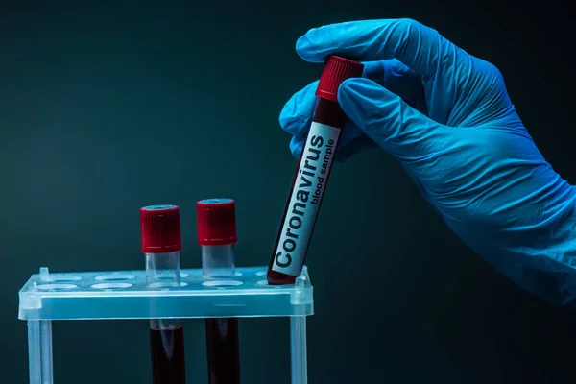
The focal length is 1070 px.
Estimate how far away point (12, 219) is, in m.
0.58
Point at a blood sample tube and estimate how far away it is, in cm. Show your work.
Location: (311, 175)
Opposite edges: (280, 282), (342, 58)
Size in pixels = √((342 − 280)² + (282 − 58)²) = 232 px
True size ≈ 10.2 cm
Depth = focal length × true size / size in pixels = 1070 × 10.2 / 232 = 47.0 cm
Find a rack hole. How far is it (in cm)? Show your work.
Location: (114, 277)
Opposite edges: (94, 278), (133, 276)
Size in pixels = √((133 − 94)² + (278 − 276)²) = 39 px
True size ≈ 1.8 cm
Depth = focal length × true size / size in pixels = 1070 × 1.8 / 39 = 49.4 cm
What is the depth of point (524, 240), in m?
0.50
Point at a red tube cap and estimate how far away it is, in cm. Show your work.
Location: (336, 76)
Opposite edges: (317, 95), (352, 60)
Size in pixels = √((352 − 317)² + (95 − 60)²) = 49 px
True size ≈ 2.2 cm
Depth = focal length × true size / size in pixels = 1070 × 2.2 / 49 = 48.0 cm
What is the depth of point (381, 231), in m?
0.58
